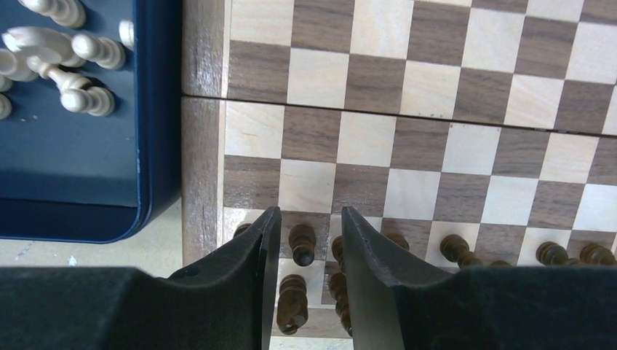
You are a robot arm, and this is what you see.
Measure the sideways offset of the dark blue tray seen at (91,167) from the jaws. Measure in cm. No need to be exact. Left by 13 cm.
fingertips—the dark pawn seen at (303,240) distance? Measure in cm. No need to be exact. 3 cm.
